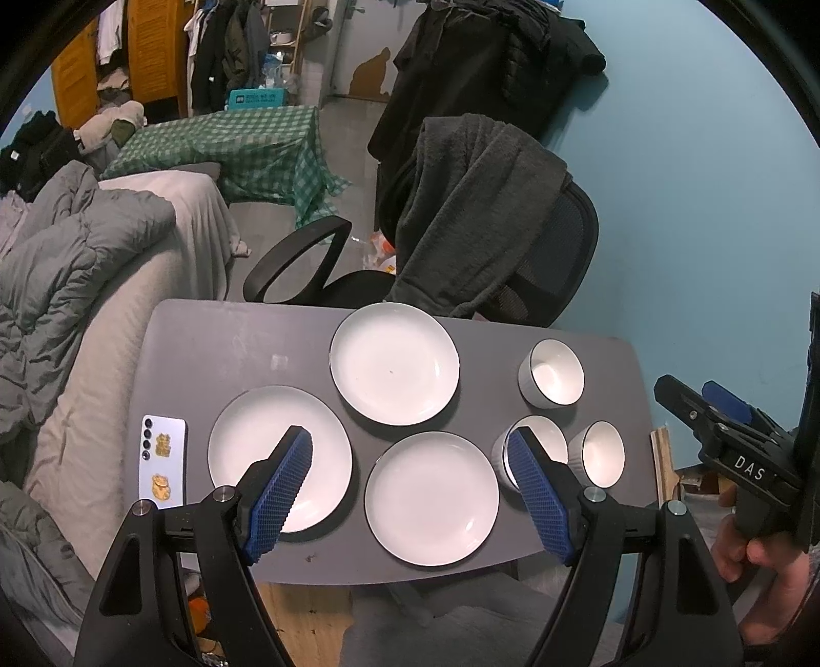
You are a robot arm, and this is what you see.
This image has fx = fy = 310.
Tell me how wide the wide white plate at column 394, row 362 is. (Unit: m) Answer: About 0.171 m.
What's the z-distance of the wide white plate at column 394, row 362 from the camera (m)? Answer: About 0.424 m.
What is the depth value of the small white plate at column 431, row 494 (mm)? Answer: About 363 mm.
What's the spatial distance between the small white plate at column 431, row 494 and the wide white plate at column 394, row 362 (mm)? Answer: About 181 mm.
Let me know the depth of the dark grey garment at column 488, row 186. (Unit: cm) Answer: About 51.1 cm.
